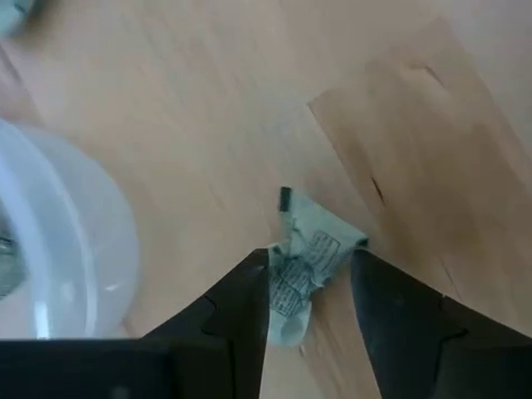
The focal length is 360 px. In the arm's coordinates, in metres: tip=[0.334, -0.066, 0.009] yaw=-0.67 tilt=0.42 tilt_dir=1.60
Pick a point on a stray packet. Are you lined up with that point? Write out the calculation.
Stray packet: pixel (321, 239)
Spot straight below the gripper: (312, 265)
Error right in the image ~ 0.003 m
Error up in the image ~ 0.007 m
Image right, in the arm's axes = (cos(yaw), sin(yaw)) = (cos(-0.67), sin(-0.67)) = (0.784, -0.621)
Image up, in the arm's axes = (-sin(yaw), cos(yaw)) = (0.621, 0.784)
Move = error right * image right + error up * image up = 0.003 * (0.784, -0.621) + 0.007 * (0.621, 0.784) = (0.007, 0.004) m
Goal = tip + move = (0.334, -0.066) + (0.007, 0.004) = (0.341, -0.062) m
Length of the move = sqrt(0.007**2 + 0.004**2) = 0.008 m
Lined up (within 0.02 m)? 0.008 < 0.02, so yes
